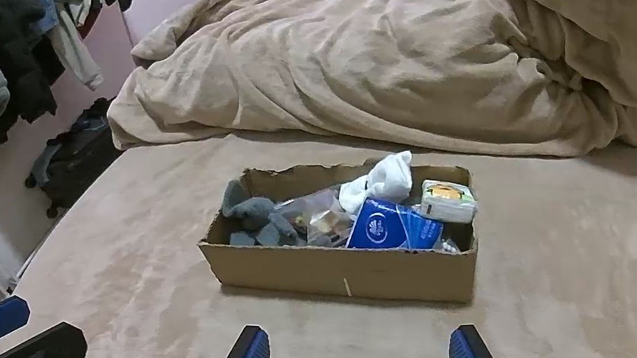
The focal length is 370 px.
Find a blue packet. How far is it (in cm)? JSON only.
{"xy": [383, 224], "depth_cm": 31.8}
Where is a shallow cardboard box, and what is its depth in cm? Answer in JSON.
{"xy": [430, 276], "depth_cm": 29.8}
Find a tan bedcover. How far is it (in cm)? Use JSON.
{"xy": [631, 292], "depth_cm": 29.5}
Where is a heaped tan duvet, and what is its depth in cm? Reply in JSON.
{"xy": [601, 31], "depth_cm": 33.8}
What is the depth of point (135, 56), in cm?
64.5
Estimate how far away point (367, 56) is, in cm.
48.2
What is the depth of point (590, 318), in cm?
28.7
